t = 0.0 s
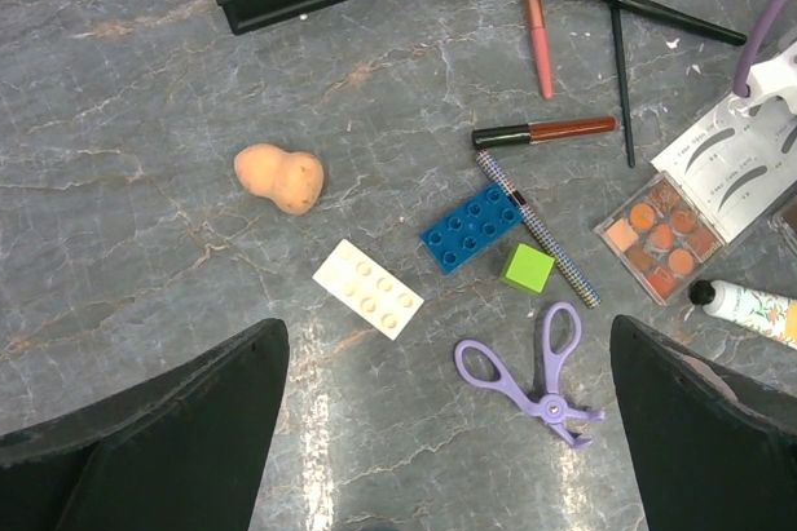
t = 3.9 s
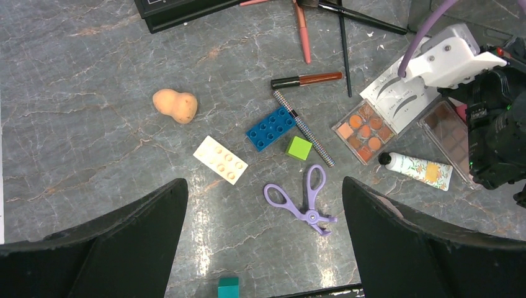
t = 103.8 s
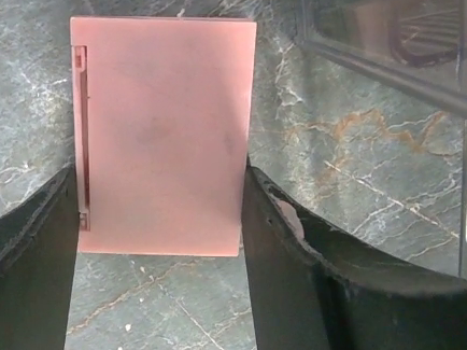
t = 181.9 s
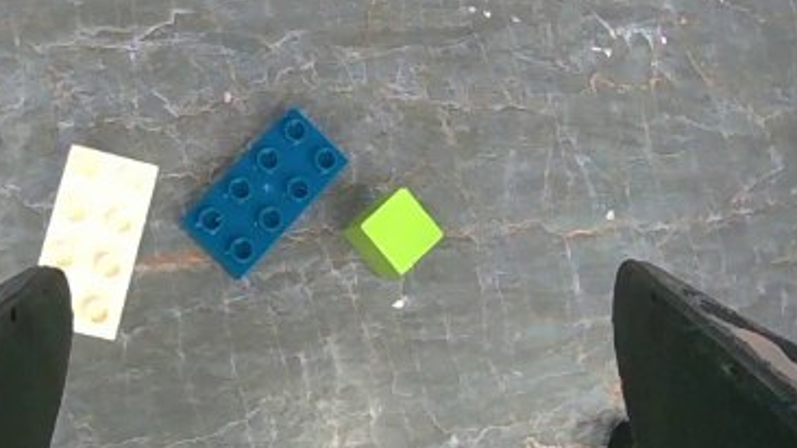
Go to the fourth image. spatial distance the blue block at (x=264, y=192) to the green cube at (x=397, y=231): 5.3 centimetres
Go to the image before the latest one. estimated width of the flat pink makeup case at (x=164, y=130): 5.0 centimetres
